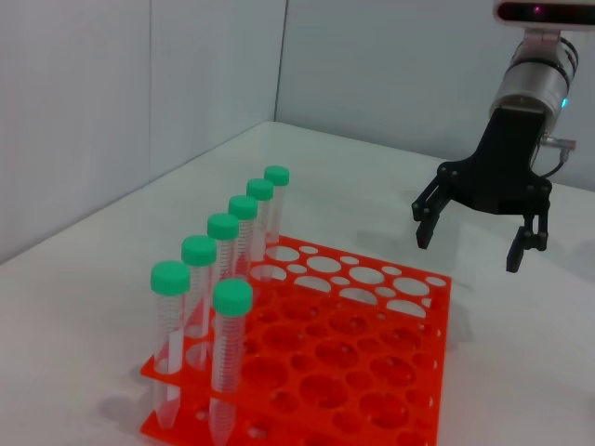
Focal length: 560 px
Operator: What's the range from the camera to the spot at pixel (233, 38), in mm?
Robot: 779 millimetres
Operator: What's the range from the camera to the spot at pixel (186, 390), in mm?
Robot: 355 millimetres
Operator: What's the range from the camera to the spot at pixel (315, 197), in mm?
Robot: 719 millimetres
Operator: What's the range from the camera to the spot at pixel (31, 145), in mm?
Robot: 496 millimetres
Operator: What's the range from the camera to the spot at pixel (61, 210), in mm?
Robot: 558 millimetres
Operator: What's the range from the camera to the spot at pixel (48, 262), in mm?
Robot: 509 millimetres
